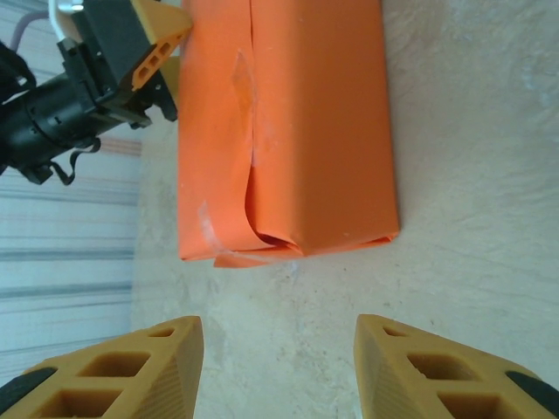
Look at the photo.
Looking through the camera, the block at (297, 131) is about 14.7cm away.
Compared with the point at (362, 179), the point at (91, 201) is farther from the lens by 52.2cm.
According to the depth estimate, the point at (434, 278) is 16.3cm from the camera.
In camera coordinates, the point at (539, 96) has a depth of 13.2cm.
